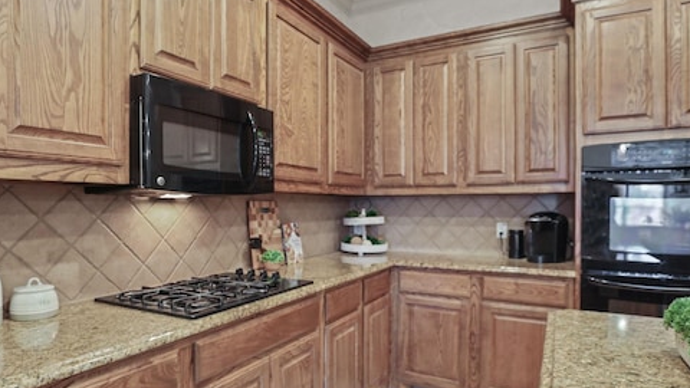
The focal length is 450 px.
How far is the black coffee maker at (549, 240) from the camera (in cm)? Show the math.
Endpoints: (547, 210), (547, 263)
True size ≈ 32.2 cm
Apparent size = 263 − 210 = 53 px
Depth = focal length × true size / apparent size = 450 × 32.2 / 53 = 273.4 cm
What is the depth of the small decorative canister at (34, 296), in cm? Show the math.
Endpoints: (9, 301), (59, 301)
True size ≈ 16.1 cm
Apparent size = 59 − 9 = 50 px
Depth = focal length × true size / apparent size = 450 × 16.1 / 50 = 144.9 cm
